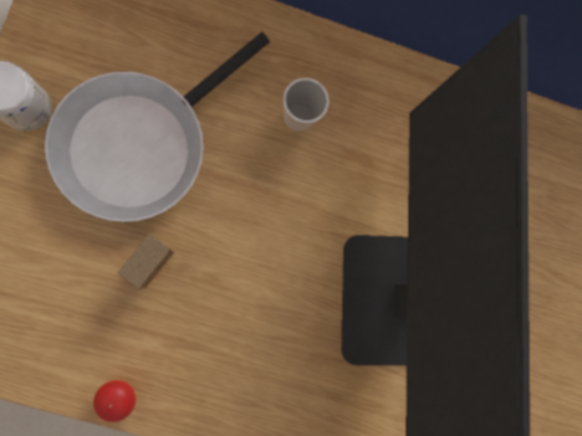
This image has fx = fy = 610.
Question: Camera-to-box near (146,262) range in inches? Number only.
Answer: 36.2

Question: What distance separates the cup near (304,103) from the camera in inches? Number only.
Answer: 41.2

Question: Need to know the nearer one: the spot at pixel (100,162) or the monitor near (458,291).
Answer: monitor near (458,291)

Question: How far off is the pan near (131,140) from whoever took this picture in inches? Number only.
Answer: 40.0

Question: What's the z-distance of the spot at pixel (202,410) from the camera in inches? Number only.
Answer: 39.0

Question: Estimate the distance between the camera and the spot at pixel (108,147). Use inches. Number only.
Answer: 39.8

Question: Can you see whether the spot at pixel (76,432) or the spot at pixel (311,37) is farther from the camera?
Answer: spot at pixel (76,432)

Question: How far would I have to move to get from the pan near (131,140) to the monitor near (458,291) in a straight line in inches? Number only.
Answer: 23.2

